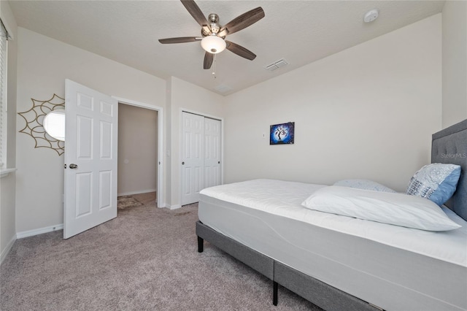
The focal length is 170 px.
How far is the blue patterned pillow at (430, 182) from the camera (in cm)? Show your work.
Edge pixels: (413, 174), (455, 191)
Real size ~ 28.6 cm
Size in the image = sqrt((455 - 413)**2 + (191 - 174)**2) = 45 px
Depth = focal length * real size / size in the image = 170 * 28.6 / 45 = 108.0 cm
